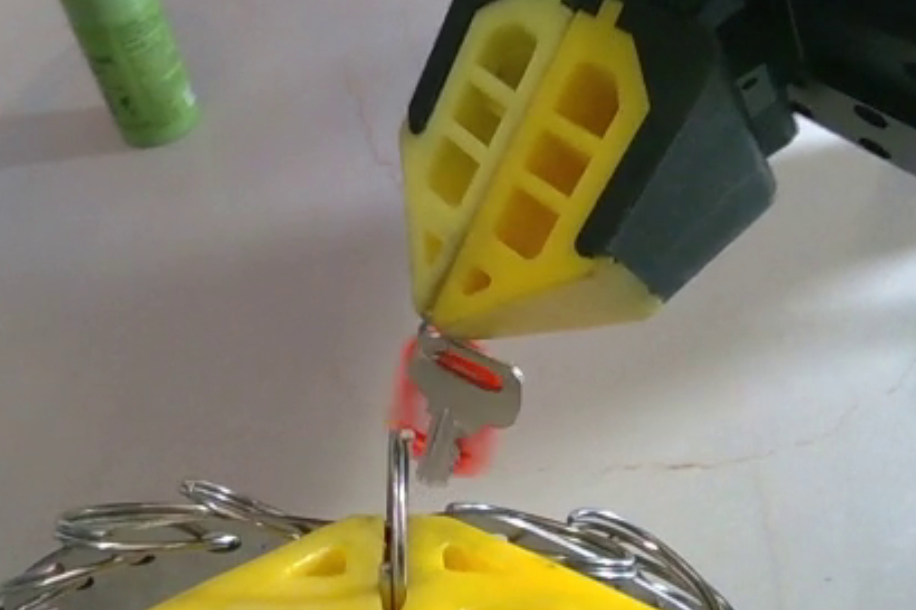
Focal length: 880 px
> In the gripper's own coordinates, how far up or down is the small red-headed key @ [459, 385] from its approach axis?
2.9 centimeters down.
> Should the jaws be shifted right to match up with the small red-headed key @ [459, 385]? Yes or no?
yes
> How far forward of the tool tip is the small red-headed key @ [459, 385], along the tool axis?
7.5 centimeters forward.
